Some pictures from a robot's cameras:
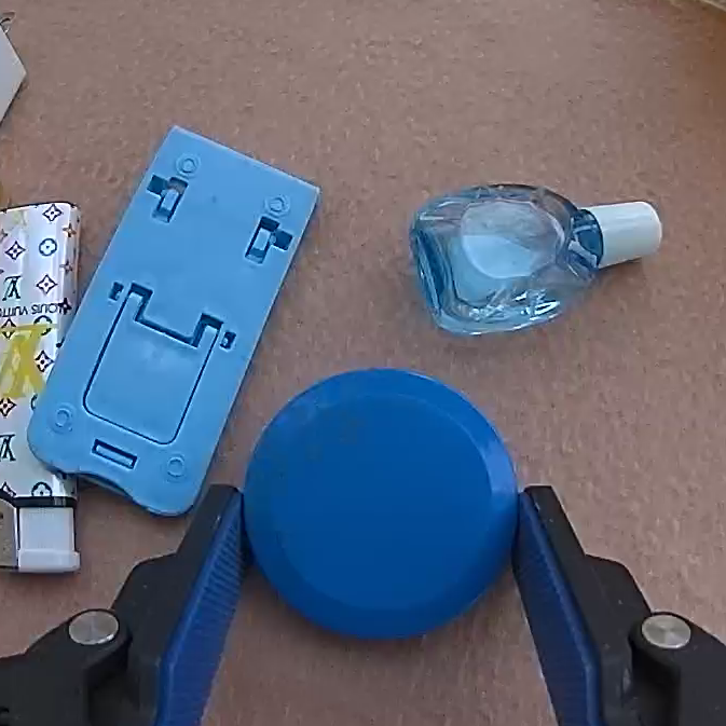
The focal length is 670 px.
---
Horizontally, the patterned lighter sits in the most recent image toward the left.
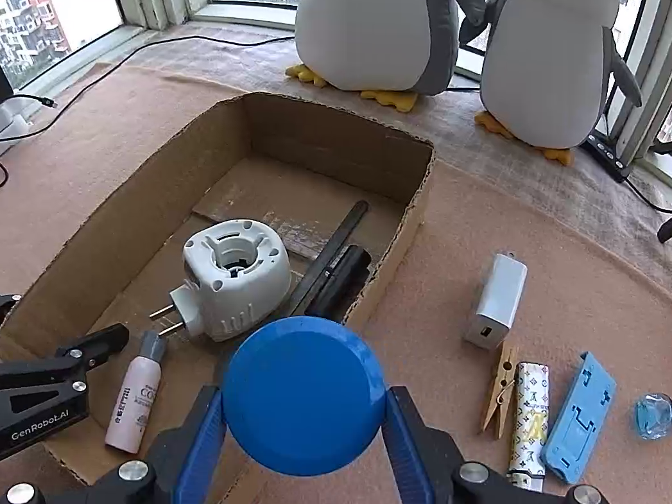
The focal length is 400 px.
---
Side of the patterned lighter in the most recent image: right.
